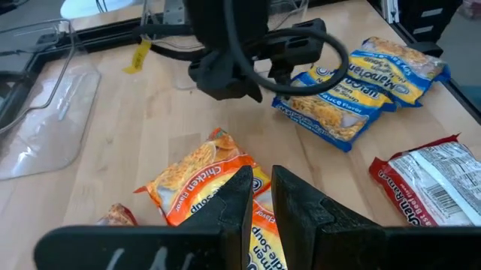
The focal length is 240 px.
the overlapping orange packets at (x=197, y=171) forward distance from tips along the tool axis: 166 millimeters
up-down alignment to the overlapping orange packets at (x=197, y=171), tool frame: down by 83 millimeters
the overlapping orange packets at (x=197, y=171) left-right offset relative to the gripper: left by 65 millimeters
